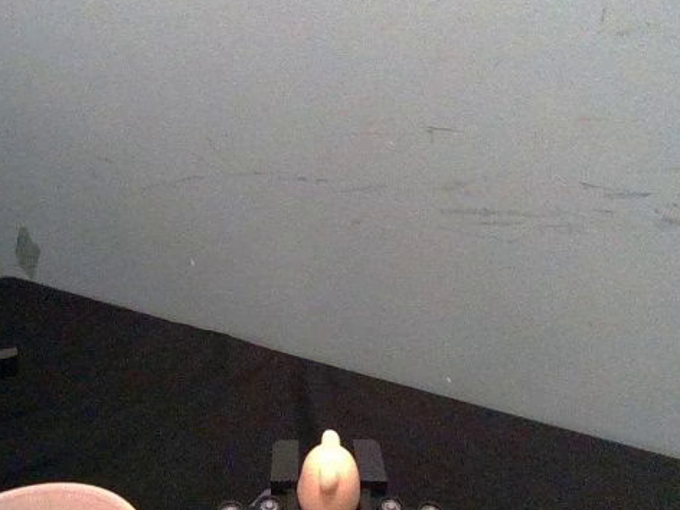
Seen from the camera, the spoon near [326, 479] lies at a depth of 13.3cm.
The range offset of the spot at pixel [195, 320] beyond the spot at pixel [226, 369] is 10.2cm.
The spot at pixel [386, 36] appears at a camera distance of 42.2cm.
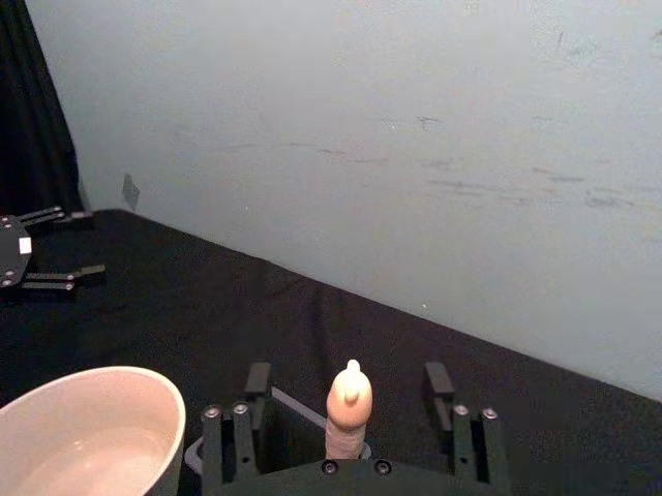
Seen from the camera, the stirring spoon near [349, 408] lies at a depth of 15.4cm.
The range offset of the spot at pixel [486, 203] beyond the spot at pixel [83, 431] is 9.5cm.
The spot at pixel [651, 86] appears at a camera distance of 28.4cm.
